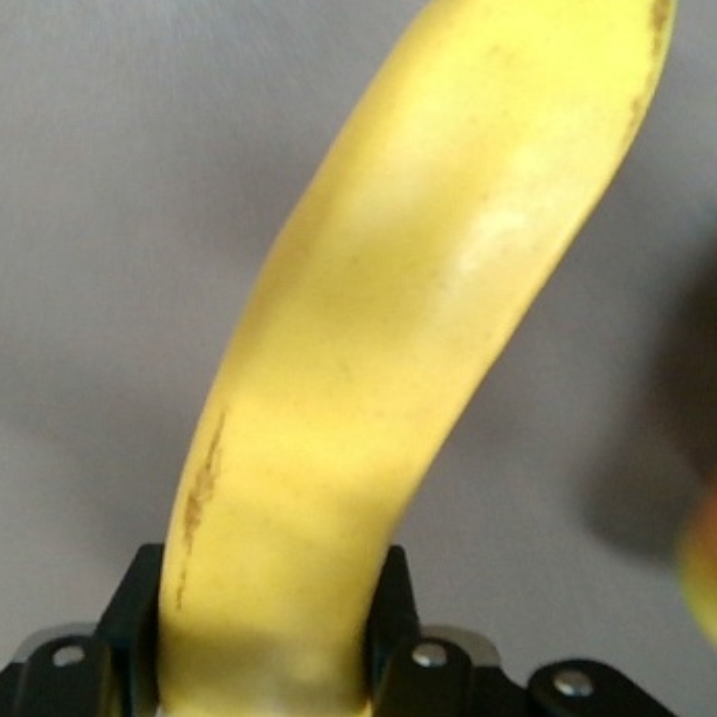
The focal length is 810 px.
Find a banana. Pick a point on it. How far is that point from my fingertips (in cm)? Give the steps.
Where the fingertips would meet: pixel (268, 618), depth ≈ 16.4 cm
Banana: pixel (490, 132), depth ≈ 9.9 cm
Ahead = object depth - fingertip depth = 9.9 - 16.4 = -6.5 cm
Right of the fingertips ≈ 3.1 cm
Down from the fingertips ≈ -8.4 cm
Total distance = √(ahead² + right² + down²) = √((-6.5)² + 3.1² + (-8.4)²) = 11.1 cm
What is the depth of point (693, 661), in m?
0.219
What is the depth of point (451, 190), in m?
0.101
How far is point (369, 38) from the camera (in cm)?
18.2
